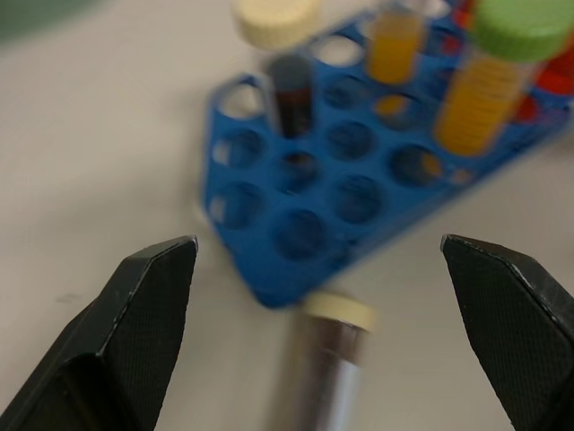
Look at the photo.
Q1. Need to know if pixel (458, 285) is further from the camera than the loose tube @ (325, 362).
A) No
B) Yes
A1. A

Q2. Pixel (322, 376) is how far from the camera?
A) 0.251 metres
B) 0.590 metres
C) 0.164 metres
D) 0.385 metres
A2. C

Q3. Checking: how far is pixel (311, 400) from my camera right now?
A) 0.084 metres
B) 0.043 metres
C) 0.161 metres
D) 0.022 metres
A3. C

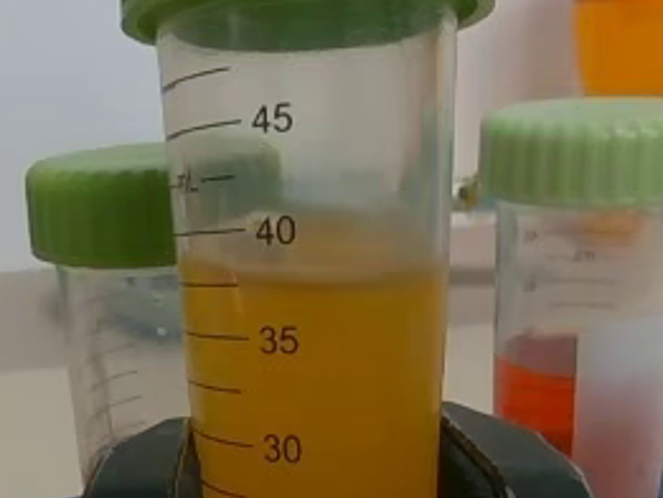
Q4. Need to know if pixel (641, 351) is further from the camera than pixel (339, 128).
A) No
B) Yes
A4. B

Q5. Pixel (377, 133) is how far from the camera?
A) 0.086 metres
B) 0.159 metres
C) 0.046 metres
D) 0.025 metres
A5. A

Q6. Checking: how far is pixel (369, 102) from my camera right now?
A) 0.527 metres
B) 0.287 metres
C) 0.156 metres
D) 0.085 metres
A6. D

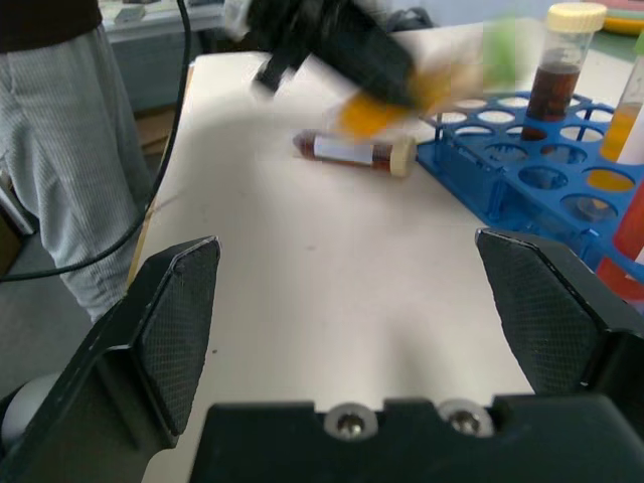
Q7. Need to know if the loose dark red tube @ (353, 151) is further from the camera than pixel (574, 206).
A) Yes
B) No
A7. A

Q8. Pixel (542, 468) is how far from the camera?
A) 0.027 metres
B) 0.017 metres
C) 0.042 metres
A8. C

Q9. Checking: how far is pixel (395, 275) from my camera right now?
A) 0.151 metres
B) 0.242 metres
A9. B

